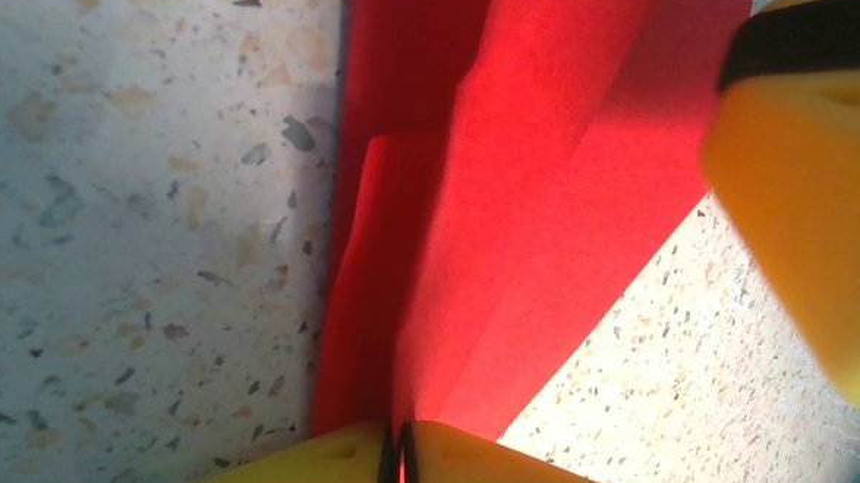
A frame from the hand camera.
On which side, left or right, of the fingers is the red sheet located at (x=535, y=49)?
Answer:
Easy: right.
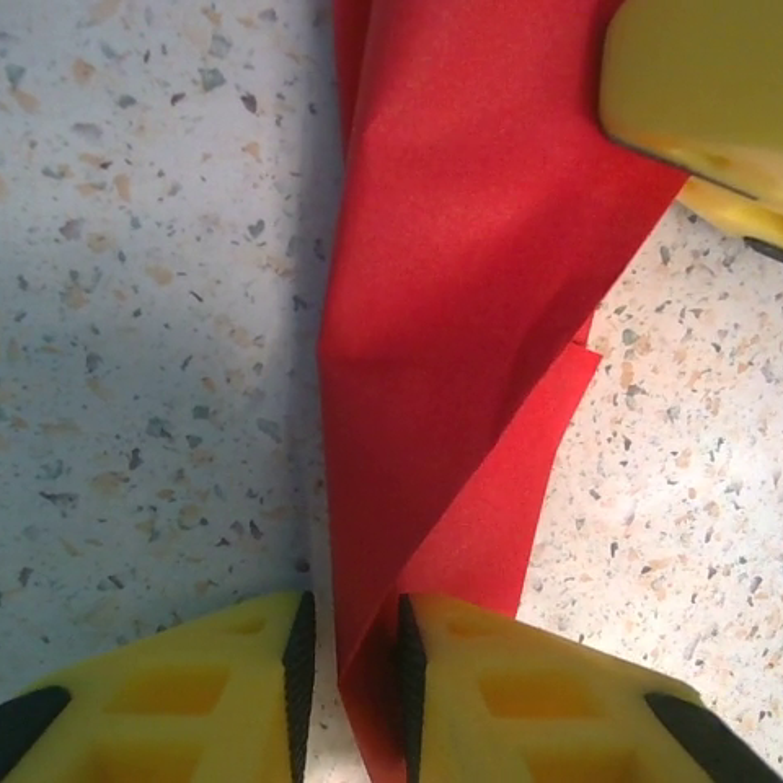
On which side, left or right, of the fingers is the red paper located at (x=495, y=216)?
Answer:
Easy: right.
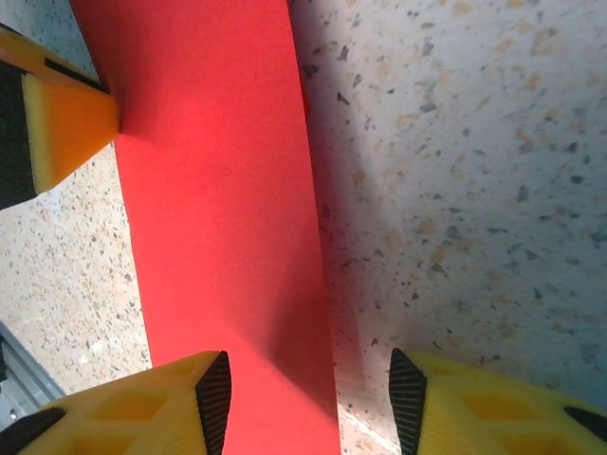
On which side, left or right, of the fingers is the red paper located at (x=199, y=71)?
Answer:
Easy: left.
